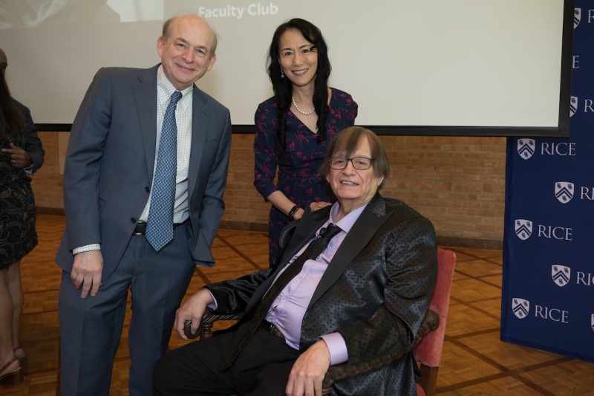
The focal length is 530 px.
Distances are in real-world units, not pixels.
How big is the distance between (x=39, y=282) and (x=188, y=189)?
3.50 meters

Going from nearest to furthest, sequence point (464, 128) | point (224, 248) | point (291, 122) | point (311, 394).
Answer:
1. point (311, 394)
2. point (291, 122)
3. point (464, 128)
4. point (224, 248)

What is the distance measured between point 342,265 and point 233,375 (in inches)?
21.1

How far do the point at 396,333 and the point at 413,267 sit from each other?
0.23m

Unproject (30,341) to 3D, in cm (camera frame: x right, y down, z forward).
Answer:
(-174, 93, 348)

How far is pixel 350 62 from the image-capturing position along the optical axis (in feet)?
10.5

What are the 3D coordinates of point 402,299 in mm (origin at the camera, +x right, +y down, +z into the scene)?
(342, 326, 1727)

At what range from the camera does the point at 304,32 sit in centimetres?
243

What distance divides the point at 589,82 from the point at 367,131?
1.85m

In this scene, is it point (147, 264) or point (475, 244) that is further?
point (475, 244)

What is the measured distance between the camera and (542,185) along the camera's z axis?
3338 millimetres

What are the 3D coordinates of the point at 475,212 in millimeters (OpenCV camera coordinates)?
(2150, 170, 6438)

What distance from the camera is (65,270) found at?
1.95m

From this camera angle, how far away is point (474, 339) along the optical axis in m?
3.61

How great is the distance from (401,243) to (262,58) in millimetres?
1976

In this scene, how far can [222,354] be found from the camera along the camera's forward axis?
1933 mm

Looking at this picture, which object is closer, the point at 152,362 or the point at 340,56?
the point at 152,362

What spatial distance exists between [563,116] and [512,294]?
1.28m

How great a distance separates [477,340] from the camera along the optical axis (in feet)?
11.8

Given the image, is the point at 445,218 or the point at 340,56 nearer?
the point at 340,56

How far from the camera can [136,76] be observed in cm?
198

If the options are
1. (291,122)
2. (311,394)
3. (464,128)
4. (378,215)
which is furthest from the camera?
(464,128)

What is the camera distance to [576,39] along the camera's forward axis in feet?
10.2
